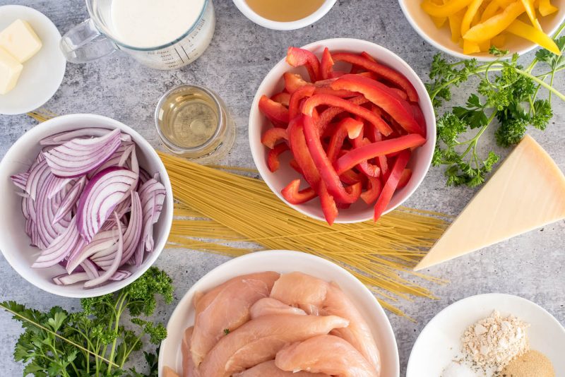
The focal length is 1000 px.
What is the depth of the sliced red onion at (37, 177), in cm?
81.4
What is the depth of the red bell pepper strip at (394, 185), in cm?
80.9
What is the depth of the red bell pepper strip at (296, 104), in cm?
81.4
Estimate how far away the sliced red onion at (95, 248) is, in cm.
82.1
